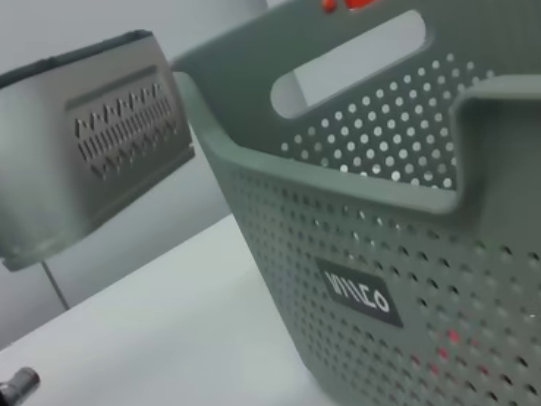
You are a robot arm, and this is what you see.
How far is the spot at 103,5 from where the picture was taken? 77.7 centimeters
Which would the camera see as farther away: the spot at 409,283 or the spot at 285,261? the spot at 285,261
Tell me: the spot at 301,98 or the spot at 446,268, which is nearer the camera? the spot at 446,268
Estimate the real-world distance between the spot at 301,98 and the spot at 285,261. 44.6 centimeters
Depth reading at the spot at 434,147? 56.3 centimeters
The spot at 434,147 is how far from the spot at 409,283? 26.6 centimeters
Determine whether the spot at 236,97 is located at a distance greater than 22 centimeters from the camera. (yes/no) yes
